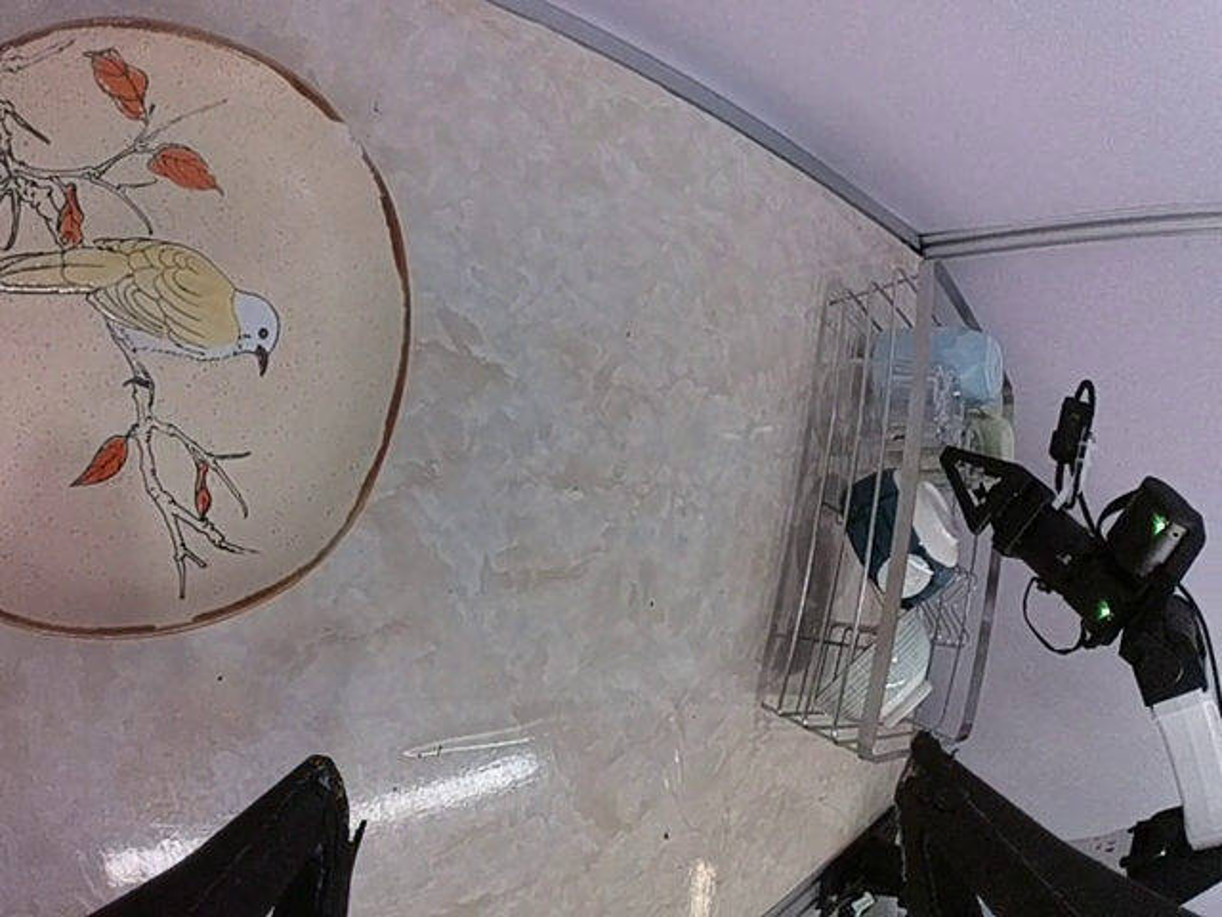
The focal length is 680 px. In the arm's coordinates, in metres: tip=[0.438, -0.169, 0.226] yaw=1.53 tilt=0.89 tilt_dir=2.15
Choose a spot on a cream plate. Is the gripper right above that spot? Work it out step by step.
Cream plate: at (205, 262)
Going straight down, the gripper lands at: (249, 597)
Gap right in the picture ~ -0.030 m
Gap up in the picture ~ 0.122 m
Picture right, in the arm's axes = (cos(yaw), sin(yaw)) = (cos(1.53), sin(1.53)) = (0.041, 0.999)
Picture up, in the arm's axes = (-sin(yaw), cos(yaw)) = (-0.999, 0.041)
Move = gap right * picture right + gap up * picture up = -0.030 * (0.041, 0.999) + 0.122 * (-0.999, 0.041) = (-0.123, -0.025) m
Target = tip + move = (0.438, -0.169) + (-0.123, -0.025) = (0.315, -0.194) m
Length of the move = sqrt((-0.123)**2 + (-0.025)**2) = 0.126 m
Lined up (within 0.02 m)? 0.126 >= 0.02, so no
